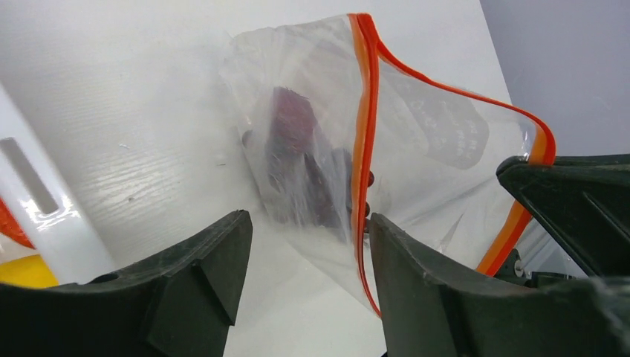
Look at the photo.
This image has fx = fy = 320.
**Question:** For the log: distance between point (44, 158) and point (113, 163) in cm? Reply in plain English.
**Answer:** The segment joining point (44, 158) and point (113, 163) has a length of 14.8 cm.

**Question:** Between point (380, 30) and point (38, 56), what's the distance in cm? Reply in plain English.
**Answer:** Measured in 3D, the distance from point (380, 30) to point (38, 56) is 40.4 cm.

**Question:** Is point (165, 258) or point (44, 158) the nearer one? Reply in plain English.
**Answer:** In the depth comparison of point (165, 258) and point (44, 158), the closer one is point (165, 258).

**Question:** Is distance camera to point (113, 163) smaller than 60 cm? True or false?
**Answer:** True

